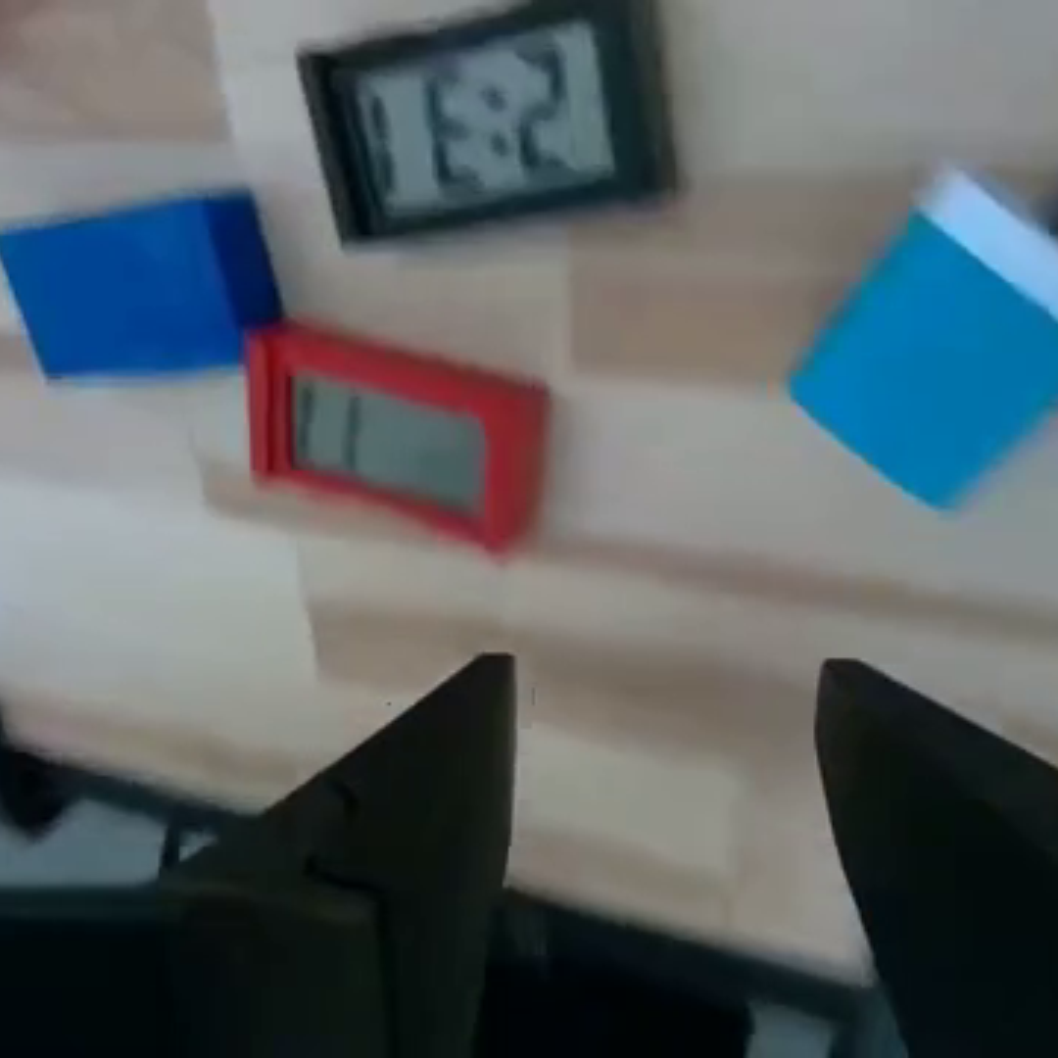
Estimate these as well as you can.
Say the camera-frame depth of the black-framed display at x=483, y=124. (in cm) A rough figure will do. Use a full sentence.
In this image, the depth of the black-framed display at x=483, y=124 is roughly 16 cm.

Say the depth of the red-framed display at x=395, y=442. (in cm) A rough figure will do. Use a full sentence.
In this image, the depth of the red-framed display at x=395, y=442 is roughly 19 cm.

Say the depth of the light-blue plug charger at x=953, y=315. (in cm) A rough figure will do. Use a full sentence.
In this image, the depth of the light-blue plug charger at x=953, y=315 is roughly 13 cm.

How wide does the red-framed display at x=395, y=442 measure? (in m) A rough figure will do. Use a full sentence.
Side to side, the width of the red-framed display at x=395, y=442 is about 0.03 m.

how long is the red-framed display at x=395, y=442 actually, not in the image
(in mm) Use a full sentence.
Taking its longest dimension, the red-framed display at x=395, y=442 measures about 64 mm.

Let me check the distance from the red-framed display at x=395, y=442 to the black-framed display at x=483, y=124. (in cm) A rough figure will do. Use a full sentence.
The real-world distance between the red-framed display at x=395, y=442 and the black-framed display at x=483, y=124 is approximately 6 cm.

